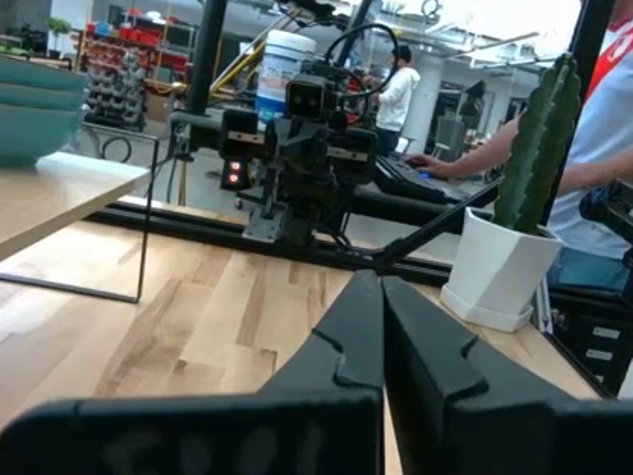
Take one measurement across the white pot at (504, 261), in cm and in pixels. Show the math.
Real size ≈ 13.1 cm
Opposite edges: (456, 259), (539, 284)
Size in pixels = sqrt((539 - 456)^2 + (284 - 259)^2) = 87 px
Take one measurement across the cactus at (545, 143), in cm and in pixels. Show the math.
Real size ≈ 7.2 cm
Opposite edges: (518, 135), (566, 150)
Size in pixels = sqrt((566 - 518)^2 + (150 - 135)^2) = 50 px
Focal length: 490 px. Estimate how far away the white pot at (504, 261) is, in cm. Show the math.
Depth = focal length * real size / size in pixels = 490 * 13.1 / 87 = 73.8 cm
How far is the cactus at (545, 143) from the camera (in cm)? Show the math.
Depth = focal length * real size / size in pixels = 490 * 7.2 / 50 = 70.6 cm
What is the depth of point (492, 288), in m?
0.75
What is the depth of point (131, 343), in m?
0.49
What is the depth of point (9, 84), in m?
0.37
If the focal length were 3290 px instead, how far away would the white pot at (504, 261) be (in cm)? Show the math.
Depth = focal length * real size / size in pixels = 3290 * 13.1 / 87 = 495.4 cm
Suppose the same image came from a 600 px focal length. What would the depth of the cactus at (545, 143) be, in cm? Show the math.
Depth = focal length * real size / size in pixels = 600 * 7.2 / 50 = 86.4 cm
